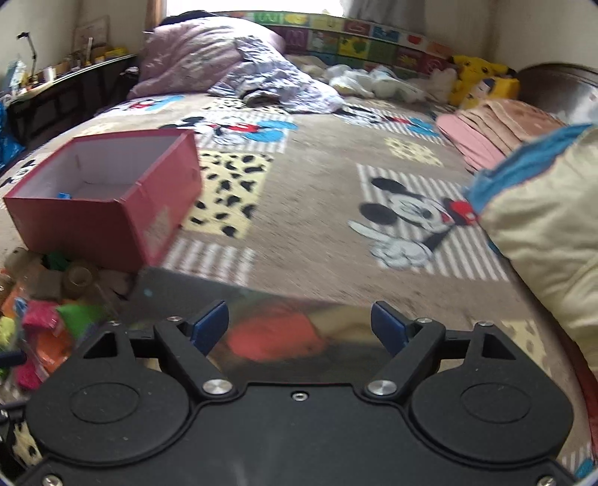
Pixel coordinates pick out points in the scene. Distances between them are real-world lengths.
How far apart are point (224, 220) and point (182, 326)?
11.99 inches

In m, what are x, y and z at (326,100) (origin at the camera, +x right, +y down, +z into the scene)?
(0.091, -0.495, 0.882)

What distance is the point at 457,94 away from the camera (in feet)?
3.909

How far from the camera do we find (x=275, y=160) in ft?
1.749

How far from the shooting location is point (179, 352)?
0.066 m

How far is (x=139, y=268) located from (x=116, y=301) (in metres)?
0.049

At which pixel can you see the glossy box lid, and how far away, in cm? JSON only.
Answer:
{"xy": [284, 329], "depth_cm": 23.4}

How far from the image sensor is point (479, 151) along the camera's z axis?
0.640 metres

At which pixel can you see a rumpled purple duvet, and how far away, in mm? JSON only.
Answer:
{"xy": [209, 60], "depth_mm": 971}

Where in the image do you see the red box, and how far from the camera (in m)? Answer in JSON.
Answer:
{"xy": [104, 209], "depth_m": 0.225}

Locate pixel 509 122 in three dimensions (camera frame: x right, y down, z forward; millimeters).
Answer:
(618, -353, 593)

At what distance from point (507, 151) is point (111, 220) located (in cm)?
83.5

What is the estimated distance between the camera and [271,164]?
0.518 meters

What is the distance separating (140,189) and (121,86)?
1646 millimetres

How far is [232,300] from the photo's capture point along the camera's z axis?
25.1 centimetres

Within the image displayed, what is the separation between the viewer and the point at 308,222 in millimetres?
397

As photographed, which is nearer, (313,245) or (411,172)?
(313,245)

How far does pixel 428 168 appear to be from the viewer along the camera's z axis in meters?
0.585

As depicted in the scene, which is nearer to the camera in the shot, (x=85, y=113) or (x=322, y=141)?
(x=322, y=141)

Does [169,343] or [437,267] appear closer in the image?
[169,343]
